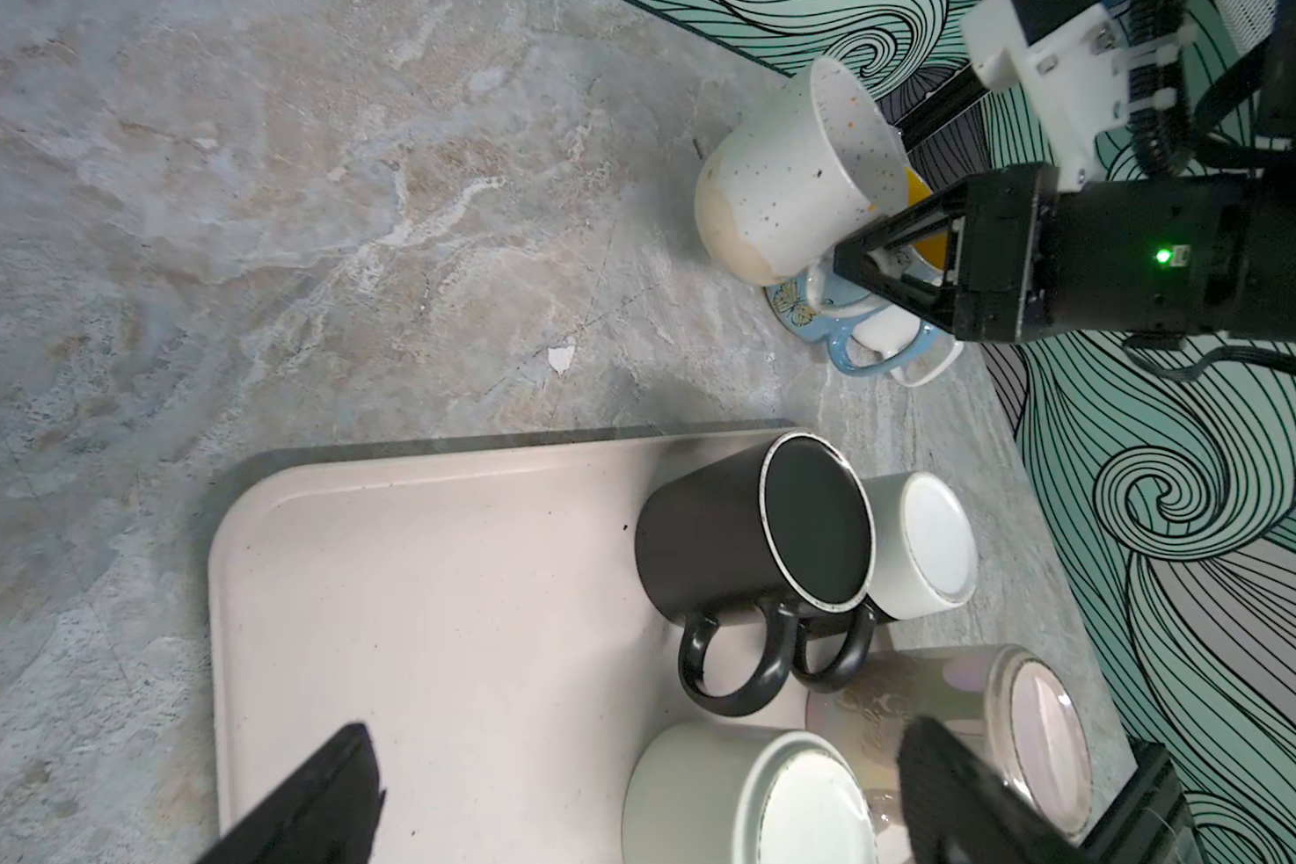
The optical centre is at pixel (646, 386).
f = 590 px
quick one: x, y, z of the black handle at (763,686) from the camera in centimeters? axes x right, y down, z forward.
(5.4, 11.2, 25.4)
